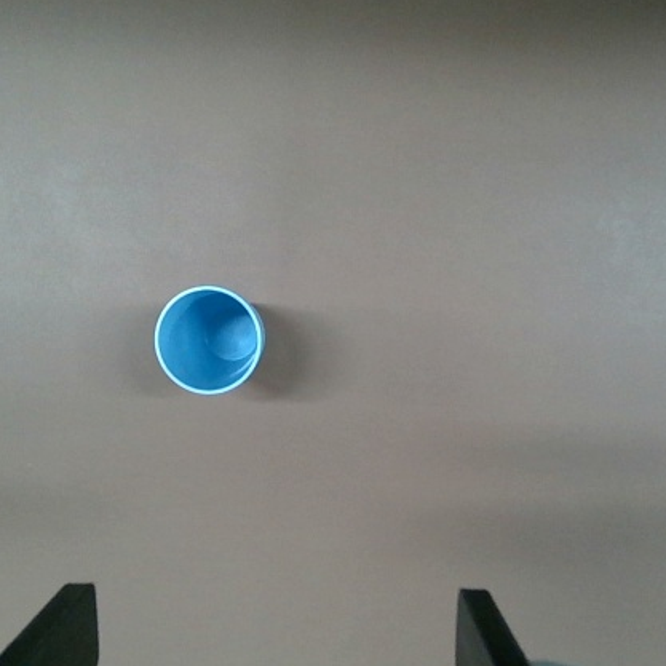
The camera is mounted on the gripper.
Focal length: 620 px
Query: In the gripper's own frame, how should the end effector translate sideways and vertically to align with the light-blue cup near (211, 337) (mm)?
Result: Left by 85 mm; up by 48 mm
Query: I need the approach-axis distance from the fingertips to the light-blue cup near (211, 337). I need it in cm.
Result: Roughly 39.9 cm
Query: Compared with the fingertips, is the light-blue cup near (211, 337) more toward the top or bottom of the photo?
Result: Top
